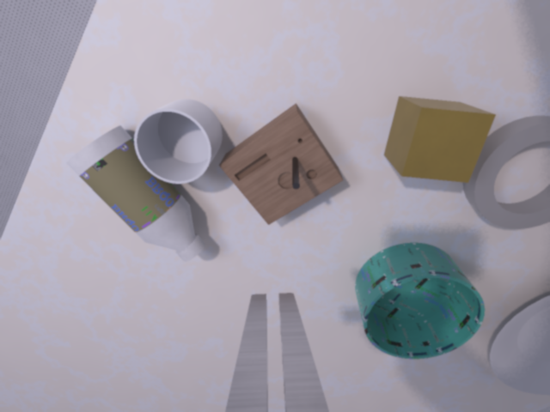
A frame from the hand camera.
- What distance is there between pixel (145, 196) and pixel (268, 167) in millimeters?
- approx. 119 millimeters
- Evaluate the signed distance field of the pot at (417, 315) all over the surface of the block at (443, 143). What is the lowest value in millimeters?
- approx. 100 millimeters
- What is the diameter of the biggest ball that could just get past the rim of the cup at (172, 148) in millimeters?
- approx. 62 millimeters
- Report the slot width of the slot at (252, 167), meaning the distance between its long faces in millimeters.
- approx. 8 millimeters
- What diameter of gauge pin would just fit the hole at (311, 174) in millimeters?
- approx. 10 millimeters
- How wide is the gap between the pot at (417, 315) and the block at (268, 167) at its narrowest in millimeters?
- approx. 120 millimeters
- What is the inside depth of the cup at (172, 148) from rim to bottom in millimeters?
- approx. 48 millimeters
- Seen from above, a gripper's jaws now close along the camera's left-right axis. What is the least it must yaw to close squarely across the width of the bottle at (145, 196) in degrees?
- approx. 38°
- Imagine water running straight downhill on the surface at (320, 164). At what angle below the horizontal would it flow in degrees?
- approx. 0°
